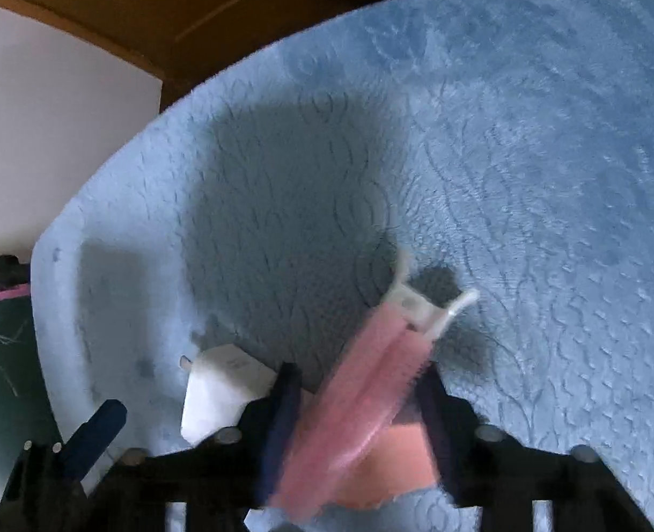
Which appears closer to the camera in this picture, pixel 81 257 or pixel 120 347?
pixel 120 347

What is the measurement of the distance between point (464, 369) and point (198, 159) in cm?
16.9

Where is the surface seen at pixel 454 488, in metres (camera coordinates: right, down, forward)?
(0.028, 0.051, 0.060)

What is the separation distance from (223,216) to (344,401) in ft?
0.355

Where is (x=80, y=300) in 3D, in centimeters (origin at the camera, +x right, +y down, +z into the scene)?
(-21.4, 2.5, 22.6)

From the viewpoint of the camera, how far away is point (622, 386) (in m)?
0.086

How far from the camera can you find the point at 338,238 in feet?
0.446

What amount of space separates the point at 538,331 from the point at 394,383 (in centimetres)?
6.0

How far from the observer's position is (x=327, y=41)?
0.142 m

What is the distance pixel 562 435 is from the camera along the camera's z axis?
96 mm

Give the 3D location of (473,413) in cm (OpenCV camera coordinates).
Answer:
(4.1, 4.1, 8.0)

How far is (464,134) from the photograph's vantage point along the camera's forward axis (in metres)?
0.117

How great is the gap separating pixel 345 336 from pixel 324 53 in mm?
136

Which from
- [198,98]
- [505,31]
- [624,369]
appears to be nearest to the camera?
[624,369]

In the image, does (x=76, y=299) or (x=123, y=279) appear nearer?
(x=123, y=279)

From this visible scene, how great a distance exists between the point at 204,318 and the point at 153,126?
5.40 inches

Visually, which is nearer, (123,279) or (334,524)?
(334,524)

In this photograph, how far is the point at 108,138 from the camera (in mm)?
852

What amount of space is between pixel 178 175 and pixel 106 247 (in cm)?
9.1

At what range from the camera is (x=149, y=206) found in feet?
0.610

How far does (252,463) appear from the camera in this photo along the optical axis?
6.8 cm

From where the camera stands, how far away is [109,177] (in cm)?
21.1

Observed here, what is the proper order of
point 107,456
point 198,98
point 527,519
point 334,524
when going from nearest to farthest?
point 527,519, point 334,524, point 198,98, point 107,456
